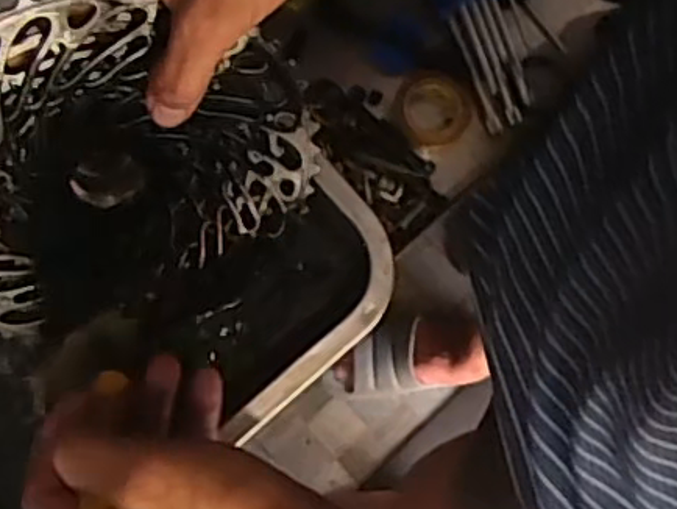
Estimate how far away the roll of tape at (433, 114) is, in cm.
47.1
